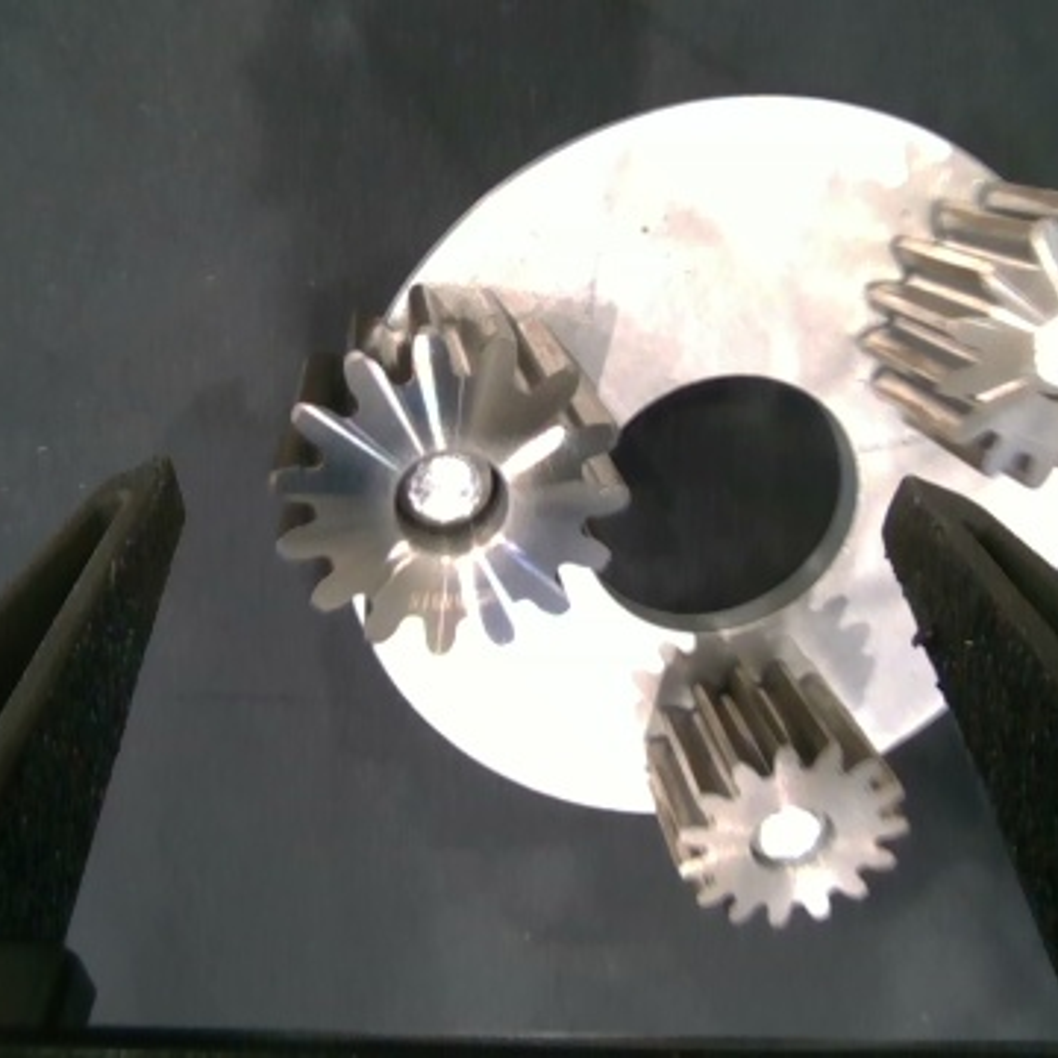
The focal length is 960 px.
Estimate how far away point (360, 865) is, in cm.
21.4
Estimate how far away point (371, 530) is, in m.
0.137
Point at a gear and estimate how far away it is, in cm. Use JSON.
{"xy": [459, 483], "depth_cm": 13.8}
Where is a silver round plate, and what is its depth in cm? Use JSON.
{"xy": [686, 236], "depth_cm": 15.3}
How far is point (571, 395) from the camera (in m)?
0.132
